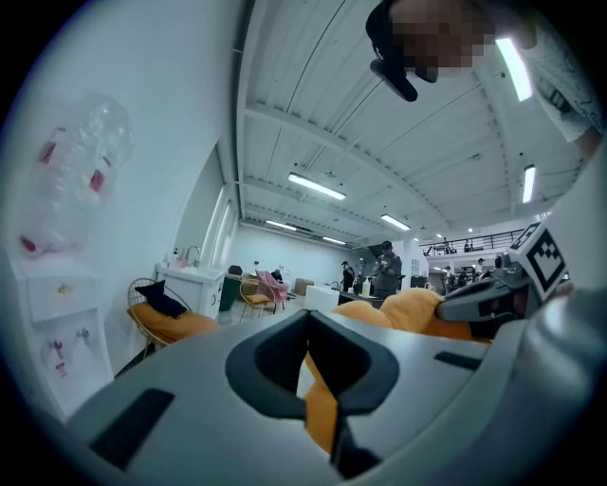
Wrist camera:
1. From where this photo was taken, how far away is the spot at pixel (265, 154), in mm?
About 2256 mm
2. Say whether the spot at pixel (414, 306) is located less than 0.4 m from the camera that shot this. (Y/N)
Y
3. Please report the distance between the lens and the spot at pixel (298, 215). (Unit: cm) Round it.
About 471 cm
